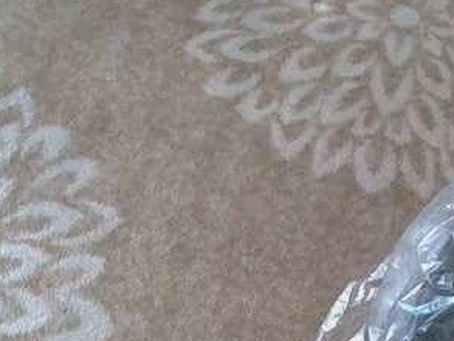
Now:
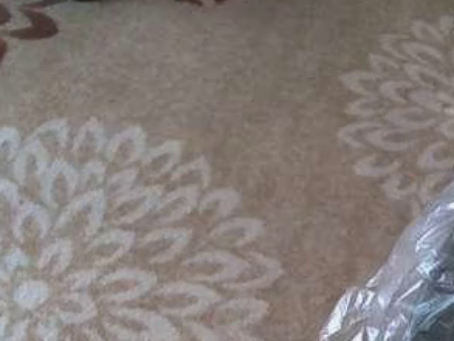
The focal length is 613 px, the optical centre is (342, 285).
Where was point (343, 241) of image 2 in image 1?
[191, 177]
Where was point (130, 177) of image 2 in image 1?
out of view
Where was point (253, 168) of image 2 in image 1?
[84, 97]
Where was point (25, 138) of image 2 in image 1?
out of view
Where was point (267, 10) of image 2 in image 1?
out of view
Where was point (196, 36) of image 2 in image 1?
out of view
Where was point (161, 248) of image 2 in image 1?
out of view
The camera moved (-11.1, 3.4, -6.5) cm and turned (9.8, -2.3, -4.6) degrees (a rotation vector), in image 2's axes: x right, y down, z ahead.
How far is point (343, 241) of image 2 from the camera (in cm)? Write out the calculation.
In image 1: (191, 177)
Lens distortion: small
Corrected for the turn = (191, 177) rotated by (-9.8, 2.3, 4.6) degrees = (224, 273)
Disparity in x = 224 - 343 = -119 px
Pixels from centre = 224 - 342 = -118 px
Depth = (focal length · move right - pixels from centre · move ahead) / disparity = (613 · (-11.1) - (-118) · (-6.5)) / (-119) = (-6804.3 - 767) / (-119) = -7571.3 / (-119) = 63.6 cm
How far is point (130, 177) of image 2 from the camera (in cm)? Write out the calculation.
In image 1: out of view, so can't triangulate
Depth ≈ 65.0 cm
